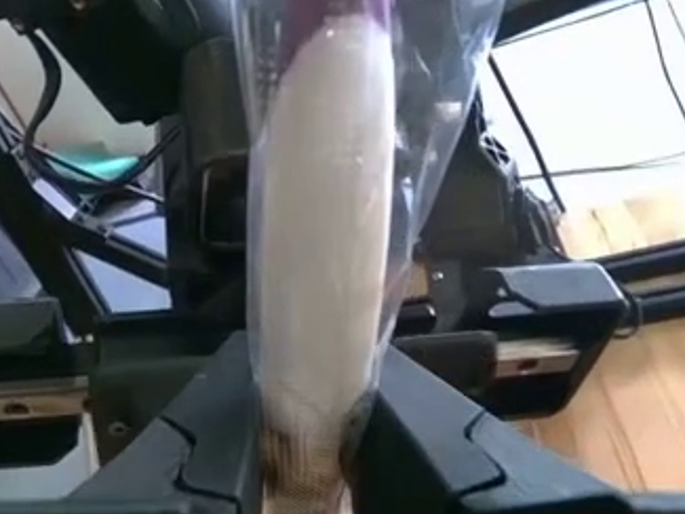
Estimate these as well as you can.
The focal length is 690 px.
range the handle at (296,386) to the spot at pixel (199,357): 0.096 m
range to the handle at (296,386): 0.081 m
the spot at pixel (283,224) depth value: 0.076 m
more remote of the spot at pixel (487,426) and the spot at pixel (643,135): the spot at pixel (643,135)
depth of the spot at pixel (490,312): 0.192 m
far object the spot at pixel (633,409) vs the spot at pixel (167,93): the spot at pixel (633,409)
depth to the spot at pixel (199,357): 0.171 m
